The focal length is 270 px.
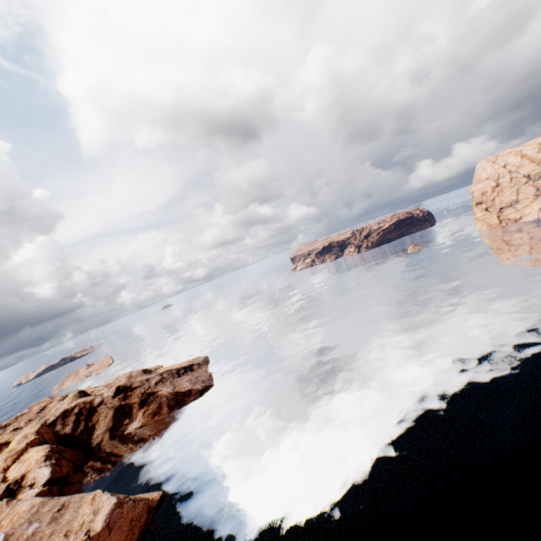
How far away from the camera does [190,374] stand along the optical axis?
75.2 meters

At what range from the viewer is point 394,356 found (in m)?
51.0

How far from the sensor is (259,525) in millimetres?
29891

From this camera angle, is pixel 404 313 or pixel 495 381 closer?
pixel 495 381

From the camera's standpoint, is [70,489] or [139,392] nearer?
[70,489]

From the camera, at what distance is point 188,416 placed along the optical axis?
191ft

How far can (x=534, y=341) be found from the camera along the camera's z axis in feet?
134

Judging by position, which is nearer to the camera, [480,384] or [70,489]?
[480,384]

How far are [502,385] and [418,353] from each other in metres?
14.0

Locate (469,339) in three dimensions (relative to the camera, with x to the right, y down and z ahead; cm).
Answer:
(3491, 1208, 4744)

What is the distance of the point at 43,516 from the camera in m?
32.9

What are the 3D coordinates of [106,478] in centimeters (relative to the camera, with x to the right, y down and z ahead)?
(-2917, 3697, 4800)

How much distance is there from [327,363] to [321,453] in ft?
74.7

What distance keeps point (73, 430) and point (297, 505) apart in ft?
186

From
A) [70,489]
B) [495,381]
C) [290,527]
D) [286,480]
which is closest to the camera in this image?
[290,527]

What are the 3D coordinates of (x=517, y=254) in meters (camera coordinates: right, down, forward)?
(68.78, -4.35, 75.25)

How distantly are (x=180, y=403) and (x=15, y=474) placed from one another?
28722 millimetres

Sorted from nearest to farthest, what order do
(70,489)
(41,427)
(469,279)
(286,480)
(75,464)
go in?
(286,480)
(70,489)
(75,464)
(41,427)
(469,279)

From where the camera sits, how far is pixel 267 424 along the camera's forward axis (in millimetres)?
45719

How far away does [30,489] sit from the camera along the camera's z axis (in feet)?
148

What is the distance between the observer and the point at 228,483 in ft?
121

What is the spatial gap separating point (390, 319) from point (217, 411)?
45.1 metres

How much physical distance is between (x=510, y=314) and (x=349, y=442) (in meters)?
39.3
